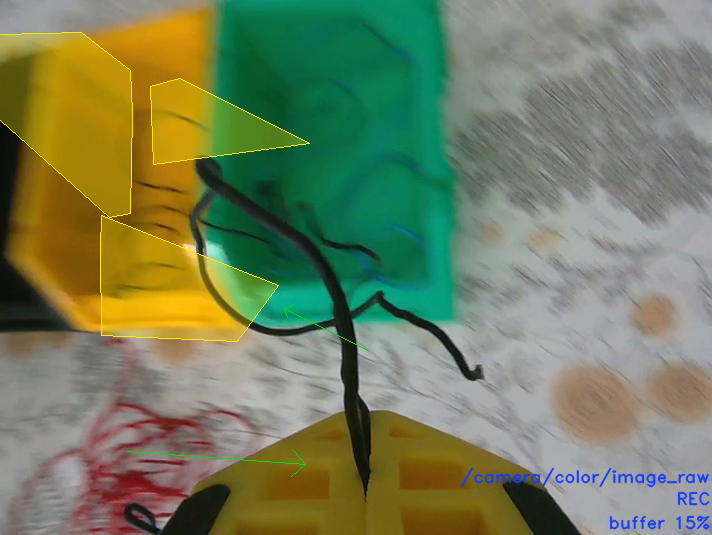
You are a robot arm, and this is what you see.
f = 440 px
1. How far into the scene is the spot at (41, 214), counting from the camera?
Around 251 mm
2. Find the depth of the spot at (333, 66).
Around 282 mm
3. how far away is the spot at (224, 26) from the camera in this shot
Around 234 mm
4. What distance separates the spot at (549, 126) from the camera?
Around 254 mm
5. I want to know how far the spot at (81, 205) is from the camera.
Around 276 mm
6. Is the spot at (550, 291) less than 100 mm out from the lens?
No
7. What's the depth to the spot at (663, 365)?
Around 217 mm
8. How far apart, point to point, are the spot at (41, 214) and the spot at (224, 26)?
Around 151 mm
